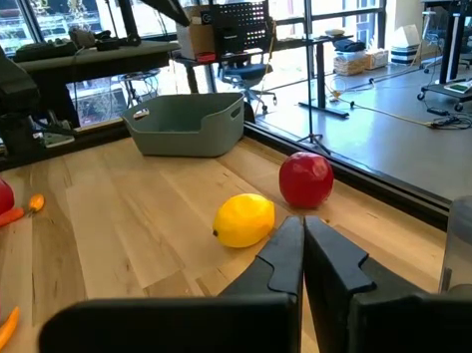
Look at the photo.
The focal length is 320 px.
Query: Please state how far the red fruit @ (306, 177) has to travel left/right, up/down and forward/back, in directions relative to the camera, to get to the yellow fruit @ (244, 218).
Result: left by 6.5 centimeters / down by 3.9 centimeters / back by 5.1 centimeters
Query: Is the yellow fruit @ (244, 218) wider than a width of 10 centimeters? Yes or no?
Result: no
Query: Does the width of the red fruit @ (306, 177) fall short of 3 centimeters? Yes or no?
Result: no
